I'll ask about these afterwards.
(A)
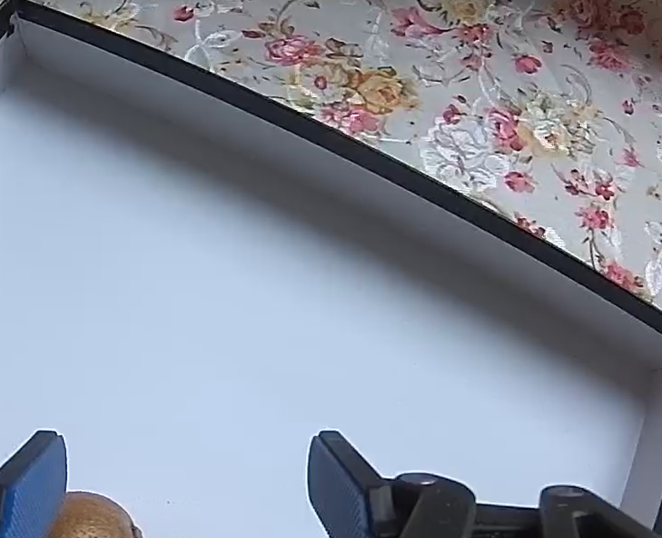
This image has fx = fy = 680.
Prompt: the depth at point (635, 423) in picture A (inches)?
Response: Along the camera's viewing axis, point (635, 423) in picture A is 10.5in out.

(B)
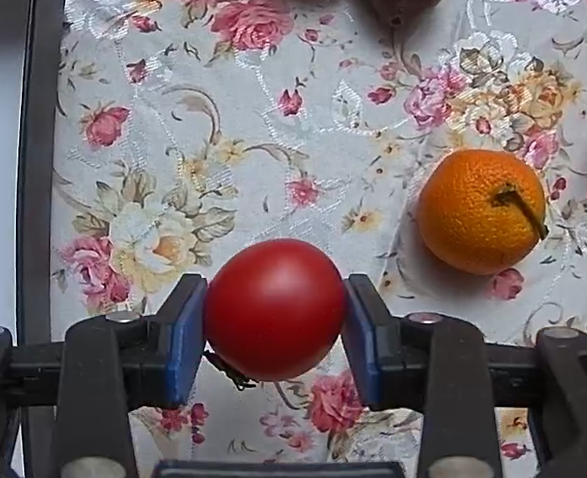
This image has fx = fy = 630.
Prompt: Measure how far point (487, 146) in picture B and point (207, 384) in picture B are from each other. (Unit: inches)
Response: Straight-line distance, point (487, 146) in picture B to point (207, 384) in picture B: 5.1in.

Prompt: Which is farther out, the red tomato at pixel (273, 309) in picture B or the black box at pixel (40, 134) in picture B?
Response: Checking the red tomato at pixel (273, 309) in picture B against the black box at pixel (40, 134) in picture B, the farther from the camera turns out to be the black box.

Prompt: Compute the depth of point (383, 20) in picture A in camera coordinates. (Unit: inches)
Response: Point (383, 20) in picture A lies at roughly 12.8in from the camera.

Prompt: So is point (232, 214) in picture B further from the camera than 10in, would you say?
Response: No

